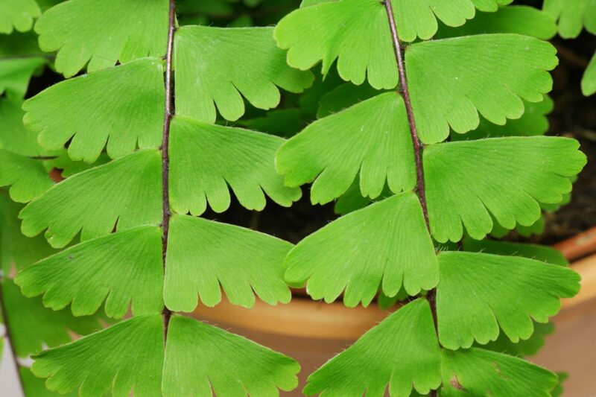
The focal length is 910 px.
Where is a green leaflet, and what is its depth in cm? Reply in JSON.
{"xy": [486, 184], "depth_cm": 12.3}
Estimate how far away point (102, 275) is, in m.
0.13
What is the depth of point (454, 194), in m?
0.12
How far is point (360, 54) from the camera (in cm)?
12.2
